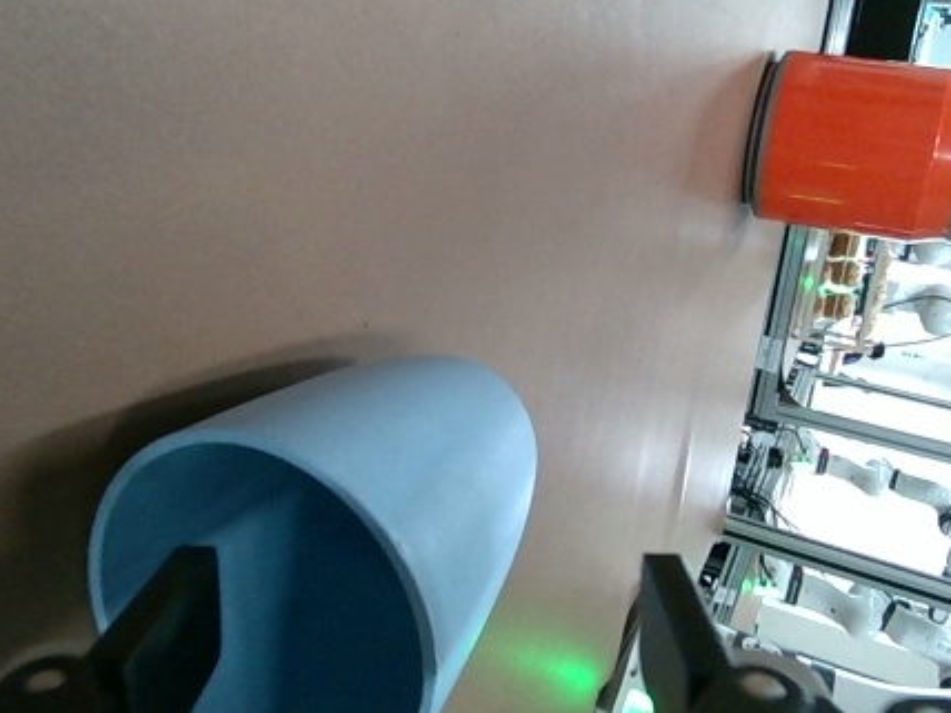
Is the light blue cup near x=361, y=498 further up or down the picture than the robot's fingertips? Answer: up
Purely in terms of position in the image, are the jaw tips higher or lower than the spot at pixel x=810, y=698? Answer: higher
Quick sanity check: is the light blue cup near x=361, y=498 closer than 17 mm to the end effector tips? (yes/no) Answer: no
